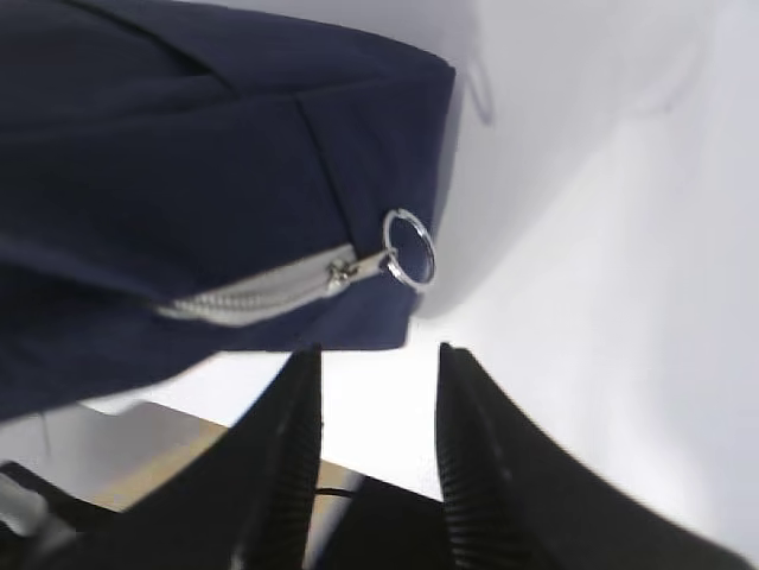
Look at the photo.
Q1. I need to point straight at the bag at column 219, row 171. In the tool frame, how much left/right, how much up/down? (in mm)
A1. 39 millimetres left; 33 millimetres up.

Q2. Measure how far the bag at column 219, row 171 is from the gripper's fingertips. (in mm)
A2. 69 millimetres.

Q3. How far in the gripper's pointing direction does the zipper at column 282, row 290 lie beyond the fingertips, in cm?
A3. 4 centimetres.

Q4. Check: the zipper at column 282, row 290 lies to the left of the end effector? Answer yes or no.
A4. Yes.

